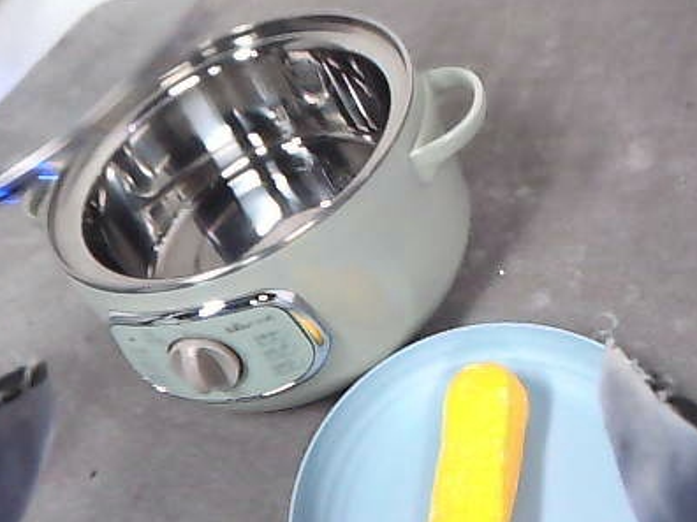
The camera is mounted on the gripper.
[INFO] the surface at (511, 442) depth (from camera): 386 millimetres.
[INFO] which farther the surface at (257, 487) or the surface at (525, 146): The surface at (525, 146).
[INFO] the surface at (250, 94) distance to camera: 548 millimetres.
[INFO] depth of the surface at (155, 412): 524 millimetres.
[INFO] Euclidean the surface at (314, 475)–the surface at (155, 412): 146 millimetres.
